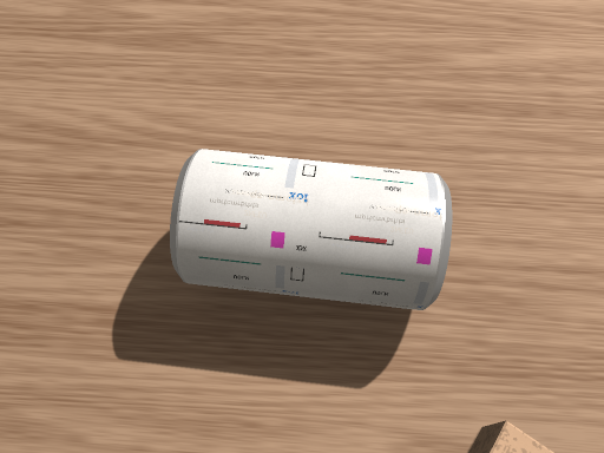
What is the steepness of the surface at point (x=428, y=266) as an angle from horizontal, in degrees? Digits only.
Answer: 43
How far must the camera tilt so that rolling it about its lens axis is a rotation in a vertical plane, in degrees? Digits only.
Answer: 65
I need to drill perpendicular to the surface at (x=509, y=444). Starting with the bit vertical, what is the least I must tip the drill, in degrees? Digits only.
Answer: 0
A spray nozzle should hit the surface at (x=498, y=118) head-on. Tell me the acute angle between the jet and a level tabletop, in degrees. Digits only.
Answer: 90
